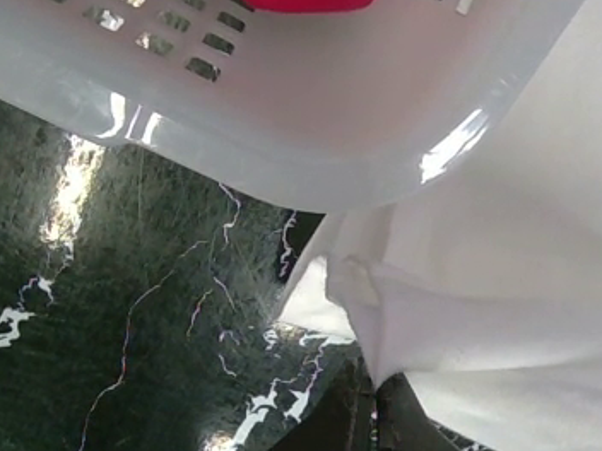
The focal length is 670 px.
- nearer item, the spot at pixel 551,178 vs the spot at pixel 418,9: spot at pixel 418,9
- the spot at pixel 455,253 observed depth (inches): 9.9
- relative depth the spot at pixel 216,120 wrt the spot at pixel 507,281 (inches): -4.7
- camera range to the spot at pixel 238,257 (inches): 10.3
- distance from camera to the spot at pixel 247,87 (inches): 5.6
